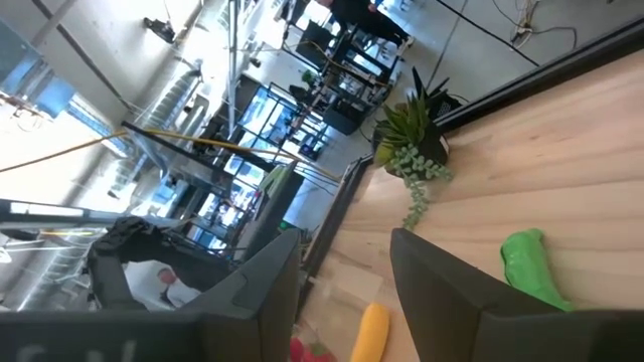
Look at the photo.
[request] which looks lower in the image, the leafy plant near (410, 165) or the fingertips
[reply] the fingertips
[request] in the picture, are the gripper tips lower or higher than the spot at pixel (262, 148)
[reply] lower
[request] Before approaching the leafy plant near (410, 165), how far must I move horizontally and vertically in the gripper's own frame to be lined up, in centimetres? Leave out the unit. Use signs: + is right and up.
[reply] 11.7, -8.4
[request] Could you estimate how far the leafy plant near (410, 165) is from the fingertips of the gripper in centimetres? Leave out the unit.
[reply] 37.6
